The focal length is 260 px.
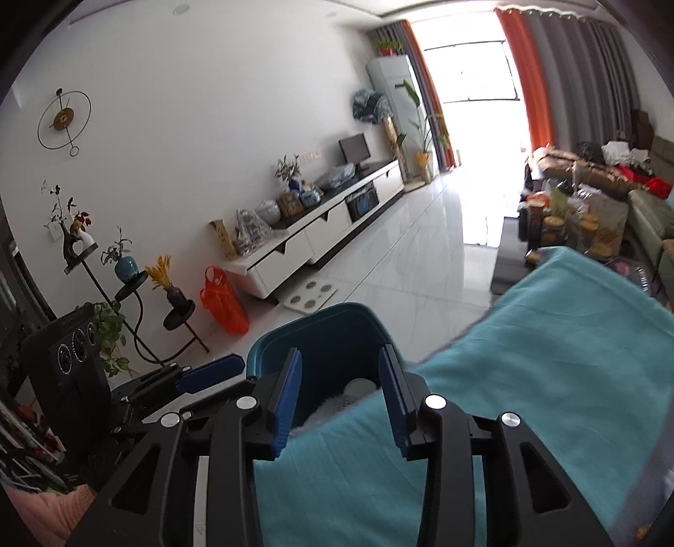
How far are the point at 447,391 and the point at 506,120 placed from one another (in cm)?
380.3

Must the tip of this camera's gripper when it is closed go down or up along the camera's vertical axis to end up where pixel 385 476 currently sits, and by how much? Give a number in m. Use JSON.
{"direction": "down", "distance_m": 0.096}

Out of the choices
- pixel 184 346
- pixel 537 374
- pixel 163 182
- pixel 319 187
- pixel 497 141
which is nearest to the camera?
pixel 537 374

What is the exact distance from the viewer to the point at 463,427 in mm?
63

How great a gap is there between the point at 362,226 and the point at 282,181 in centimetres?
78.1

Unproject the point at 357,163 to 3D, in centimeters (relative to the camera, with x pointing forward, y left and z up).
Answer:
(239.8, -18.8, 130.9)

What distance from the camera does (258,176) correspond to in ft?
5.697

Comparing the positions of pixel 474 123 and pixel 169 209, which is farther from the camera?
pixel 474 123

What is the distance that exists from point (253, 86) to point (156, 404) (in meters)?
2.232

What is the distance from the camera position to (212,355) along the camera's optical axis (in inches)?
57.41

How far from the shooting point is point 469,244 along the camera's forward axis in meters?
1.605

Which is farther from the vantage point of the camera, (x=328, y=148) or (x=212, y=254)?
(x=328, y=148)

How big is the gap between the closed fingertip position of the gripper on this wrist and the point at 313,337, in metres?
0.304

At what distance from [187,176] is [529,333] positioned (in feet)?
5.978

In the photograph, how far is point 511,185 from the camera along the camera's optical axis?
2173 millimetres

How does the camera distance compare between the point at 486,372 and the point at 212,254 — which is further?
the point at 212,254

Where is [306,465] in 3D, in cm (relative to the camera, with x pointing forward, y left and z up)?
(17.0, 2.6, -13.7)

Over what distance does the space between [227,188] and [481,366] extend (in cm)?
182.7

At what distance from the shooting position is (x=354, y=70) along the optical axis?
2.208 m

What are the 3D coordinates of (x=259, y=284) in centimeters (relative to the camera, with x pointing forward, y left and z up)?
(154.8, 49.1, 4.7)

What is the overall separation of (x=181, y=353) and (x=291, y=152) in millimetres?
1755

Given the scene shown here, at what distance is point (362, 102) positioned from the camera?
230.7 cm

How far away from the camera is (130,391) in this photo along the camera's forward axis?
0.414 feet

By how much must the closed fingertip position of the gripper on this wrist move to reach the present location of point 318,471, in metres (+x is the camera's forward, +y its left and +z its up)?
(0.036, 0.017, -0.102)

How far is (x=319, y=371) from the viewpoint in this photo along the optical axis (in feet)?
1.473

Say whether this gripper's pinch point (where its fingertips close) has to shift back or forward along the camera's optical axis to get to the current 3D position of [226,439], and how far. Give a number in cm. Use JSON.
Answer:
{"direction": "back", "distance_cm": 7.1}

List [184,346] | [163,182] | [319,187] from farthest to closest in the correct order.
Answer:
[319,187] > [184,346] > [163,182]
